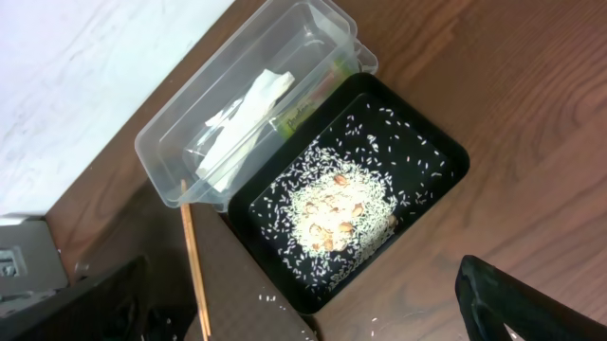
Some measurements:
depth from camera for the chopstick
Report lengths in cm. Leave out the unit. 49.0
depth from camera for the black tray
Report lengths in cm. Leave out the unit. 38.0
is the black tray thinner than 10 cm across Nope.
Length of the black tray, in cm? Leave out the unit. 28.7
